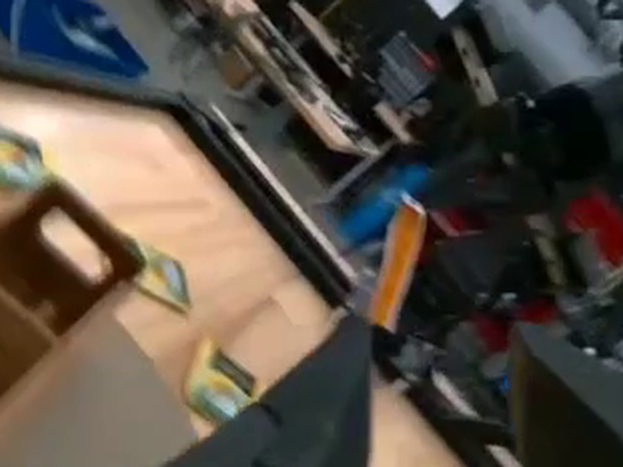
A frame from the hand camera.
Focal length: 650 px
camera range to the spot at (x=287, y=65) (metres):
2.192
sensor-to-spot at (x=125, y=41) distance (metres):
3.006
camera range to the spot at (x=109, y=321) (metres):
0.422
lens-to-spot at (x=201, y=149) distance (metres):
0.786
